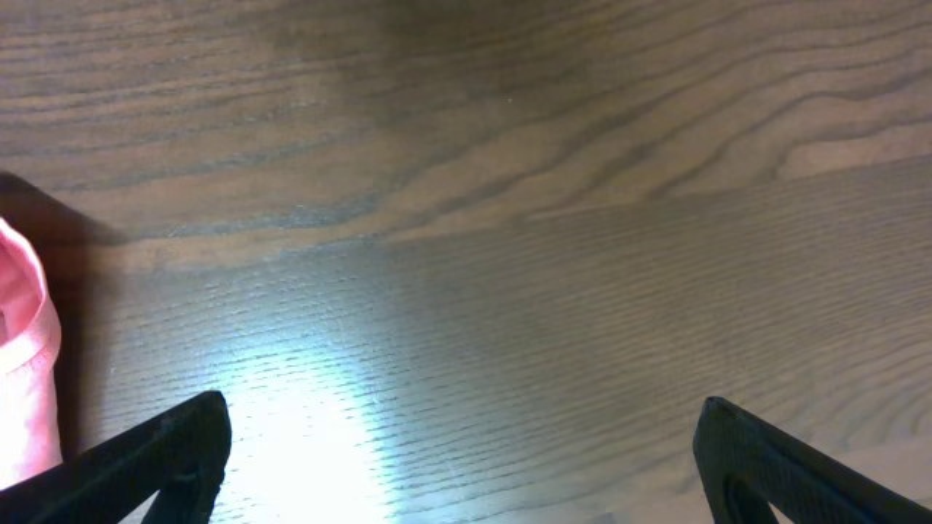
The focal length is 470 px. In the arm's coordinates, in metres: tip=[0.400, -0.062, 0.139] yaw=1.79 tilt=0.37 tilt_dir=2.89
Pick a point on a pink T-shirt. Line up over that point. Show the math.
Pink T-shirt: pixel (31, 328)
Spot straight below the gripper: (413, 299)
Gap right in the picture ≈ -0.160 m
Gap up in the picture ≈ -0.004 m
Picture right, in the arm's axes = (cos(yaw), sin(yaw)) = (cos(1.79), sin(1.79)) = (-0.217, 0.976)
Picture up, in the arm's axes = (-sin(yaw), cos(yaw)) = (-0.976, -0.217)
Move = gap right * picture right + gap up * picture up = -0.160 * (-0.217, 0.976) + (-0.004) * (-0.976, -0.217) = (0.039, -0.155) m
New position = tip + move = (0.400, -0.062) + (0.039, -0.155) = (0.439, -0.217) m
Distance to move = sqrt(0.039^2 + (-0.155)^2) = 0.160 m
Lined up already (within 0.02 m)? 0.160 >= 0.02, so no
